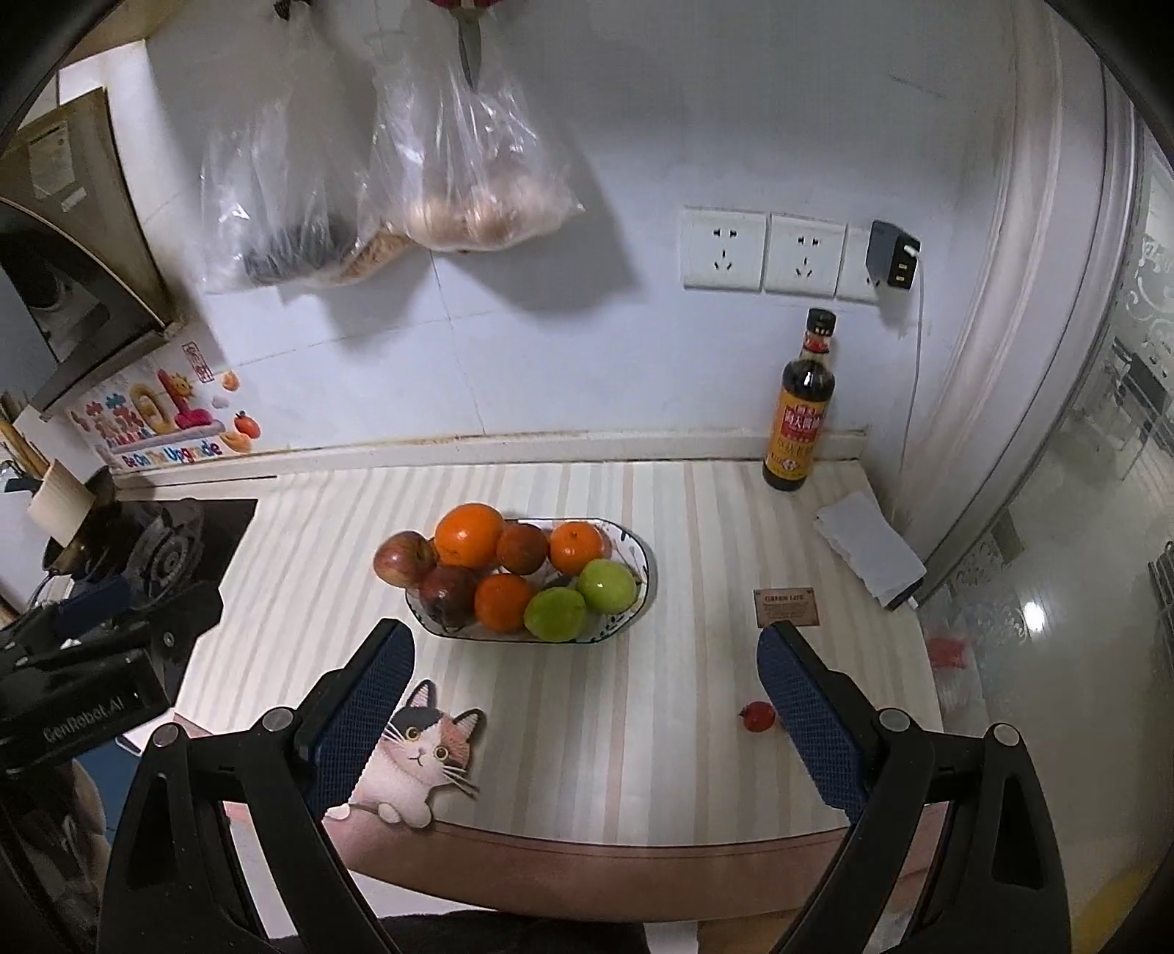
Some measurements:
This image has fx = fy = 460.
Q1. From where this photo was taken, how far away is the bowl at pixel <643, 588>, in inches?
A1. ~18.3 inches

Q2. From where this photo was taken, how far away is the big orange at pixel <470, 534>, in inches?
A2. ~18.7 inches

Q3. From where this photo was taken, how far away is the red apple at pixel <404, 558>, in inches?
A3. ~17.6 inches

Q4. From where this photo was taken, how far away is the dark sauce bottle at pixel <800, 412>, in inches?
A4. ~18.3 inches

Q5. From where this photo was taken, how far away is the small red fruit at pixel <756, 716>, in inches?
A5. ~14.4 inches

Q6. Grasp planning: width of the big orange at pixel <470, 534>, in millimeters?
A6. ~72 millimeters

